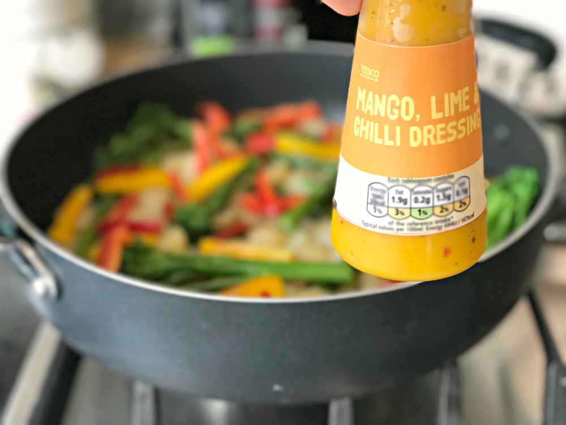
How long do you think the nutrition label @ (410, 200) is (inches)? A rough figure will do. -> ~2 inches
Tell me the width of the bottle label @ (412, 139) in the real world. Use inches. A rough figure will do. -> ~3 inches
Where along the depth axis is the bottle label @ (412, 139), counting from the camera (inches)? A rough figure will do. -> ~12 inches
